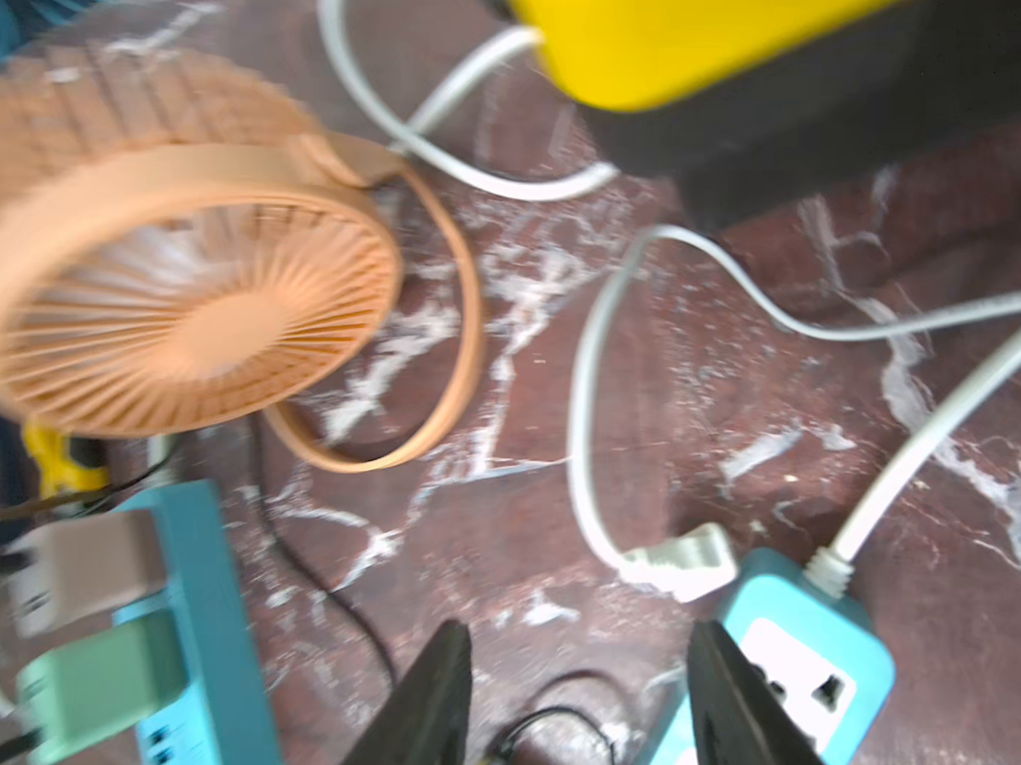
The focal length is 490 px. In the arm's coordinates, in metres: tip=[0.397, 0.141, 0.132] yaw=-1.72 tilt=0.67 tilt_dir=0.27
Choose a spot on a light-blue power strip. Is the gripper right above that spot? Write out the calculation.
Light-blue power strip: pixel (808, 640)
Going straight down, the gripper lands at: (658, 549)
Gap right in the image ≈ 0.050 m
Gap up in the image ≈ -0.022 m
Image right, in the arm's axes = (cos(yaw), sin(yaw)) = (cos(-1.72), sin(-1.72)) = (-0.149, -0.989)
Image up, in the arm's axes = (-sin(yaw), cos(yaw)) = (0.989, -0.149)
Move = gap right × image right + gap up × image up = 0.050 × (-0.149, -0.989) + (-0.022) × (0.989, -0.149) = (-0.029, -0.046) m
Target = tip + move = (0.397, 0.141) + (-0.029, -0.046) = (0.368, 0.095) m
Distance to move = √((-0.029)² + (-0.046)²) = 0.054 m
Lined up (within 0.02 m)? 0.054 ≥ 0.02, so no
